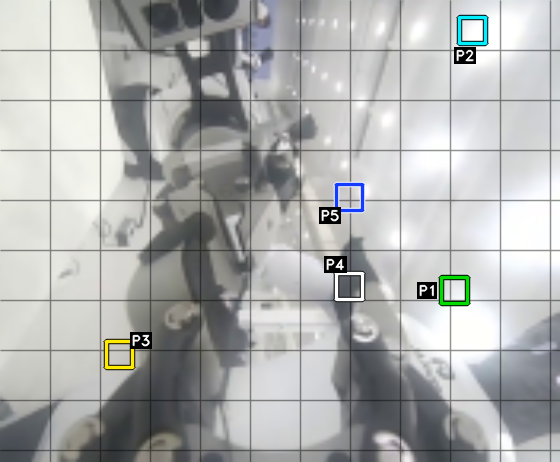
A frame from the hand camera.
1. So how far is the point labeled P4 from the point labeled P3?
About 2.53 m
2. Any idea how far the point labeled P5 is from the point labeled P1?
About 3.12 m
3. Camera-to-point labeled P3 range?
About 2.14 m
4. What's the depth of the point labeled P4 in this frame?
About 0.11 m
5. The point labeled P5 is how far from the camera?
About 6.99 m
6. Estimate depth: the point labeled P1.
About 4.63 m
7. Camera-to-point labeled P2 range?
About 4.49 m
